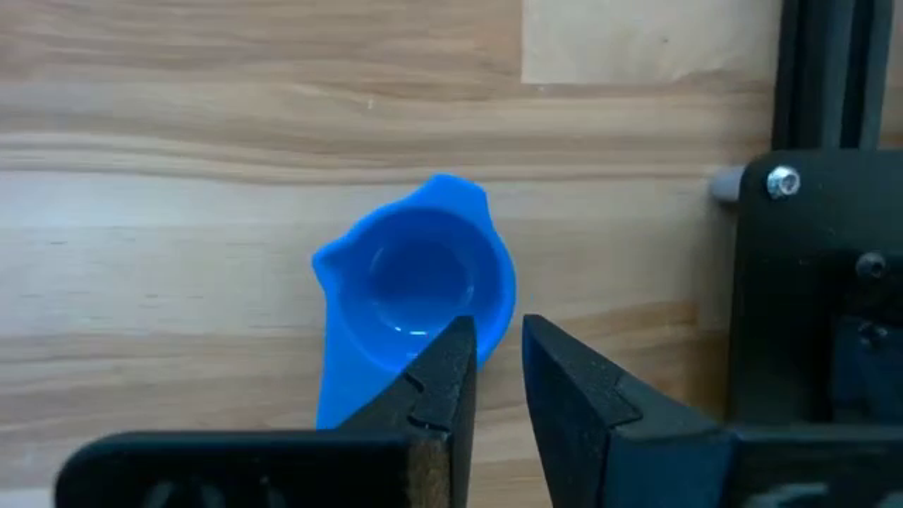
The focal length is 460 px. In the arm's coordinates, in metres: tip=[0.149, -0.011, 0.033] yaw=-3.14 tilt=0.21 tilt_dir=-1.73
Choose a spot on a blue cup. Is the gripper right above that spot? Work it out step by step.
Blue cup: at (416, 299)
Going straight down, the gripper lands at: (494, 307)
Offset right in the picture ≈ -0.023 m
Offset up in the picture ≈ 0.000 m
Picture right, in the arm's axes = (cos(yaw), sin(yaw)) = (cos(-3.14), sin(-3.14)) = (-1.000, -0.002)
Picture up, in the arm's axes = (-sin(yaw), cos(yaw)) = (0.002, -1.000)
Move = offset right * picture right + offset up * picture up = -0.023 * (-1.000, -0.002) + 0.000 * (0.002, -1.000) = (0.023, 0.000) m
New position = tip + move = (0.149, -0.011) + (0.023, 0.000) = (0.172, -0.011) m
Distance to move = sqrt(0.023^2 + 0.000^2) = 0.023 m
Lined up (within 0.02 m)? 0.023 >= 0.02, so no
